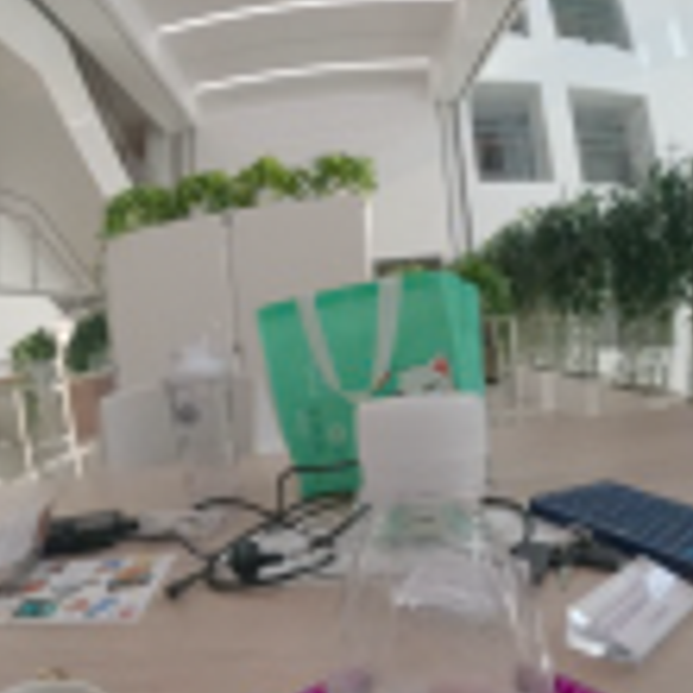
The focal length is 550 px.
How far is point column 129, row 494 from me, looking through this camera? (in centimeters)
Approx. 83.9 centimeters
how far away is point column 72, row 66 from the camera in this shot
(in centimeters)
Approx. 503.0 centimeters
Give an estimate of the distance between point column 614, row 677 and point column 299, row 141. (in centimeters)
Approx. 793.9 centimeters
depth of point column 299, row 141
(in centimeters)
Approx. 747.8 centimeters
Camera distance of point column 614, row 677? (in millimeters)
Approx. 235 millimeters
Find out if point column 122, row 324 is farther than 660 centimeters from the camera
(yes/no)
No
